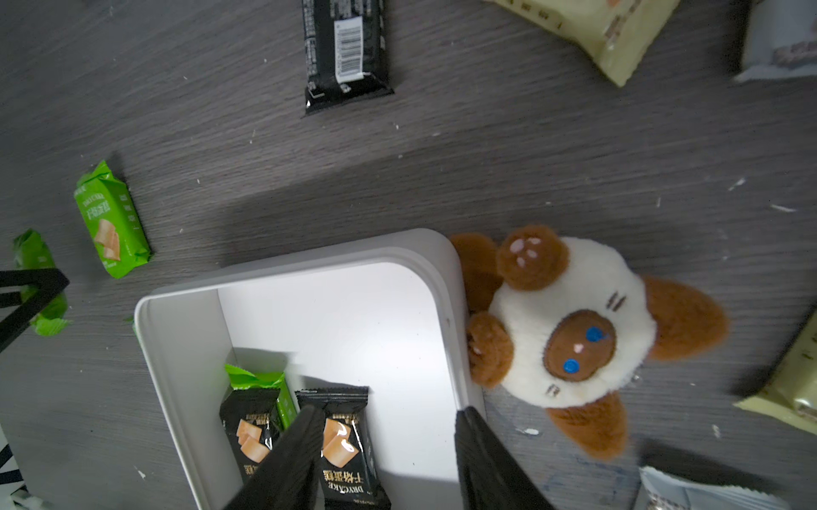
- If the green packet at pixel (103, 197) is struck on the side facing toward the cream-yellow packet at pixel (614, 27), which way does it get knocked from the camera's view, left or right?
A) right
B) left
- B) left
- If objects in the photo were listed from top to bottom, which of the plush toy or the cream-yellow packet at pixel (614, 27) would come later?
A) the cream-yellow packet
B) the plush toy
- B) the plush toy
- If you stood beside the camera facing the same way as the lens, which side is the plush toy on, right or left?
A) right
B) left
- A) right
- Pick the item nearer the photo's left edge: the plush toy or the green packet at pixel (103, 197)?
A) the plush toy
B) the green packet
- B) the green packet
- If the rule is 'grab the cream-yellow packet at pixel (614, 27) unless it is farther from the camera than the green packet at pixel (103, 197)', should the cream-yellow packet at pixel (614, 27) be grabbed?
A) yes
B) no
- A) yes
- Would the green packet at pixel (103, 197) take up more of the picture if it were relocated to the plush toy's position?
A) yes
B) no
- A) yes
